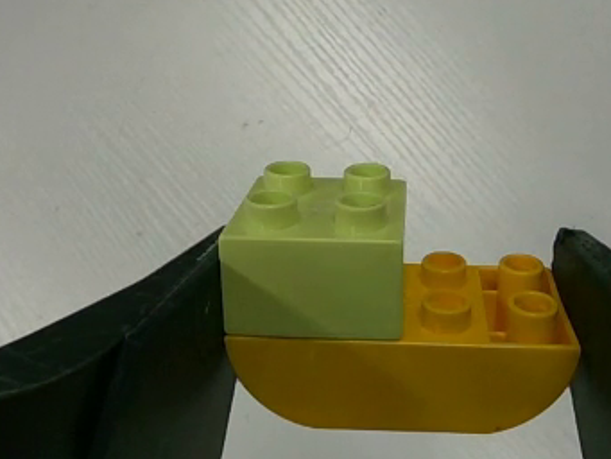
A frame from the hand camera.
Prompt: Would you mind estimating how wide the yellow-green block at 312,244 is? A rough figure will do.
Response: 3 cm.

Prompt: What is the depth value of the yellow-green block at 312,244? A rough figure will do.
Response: 12 cm.

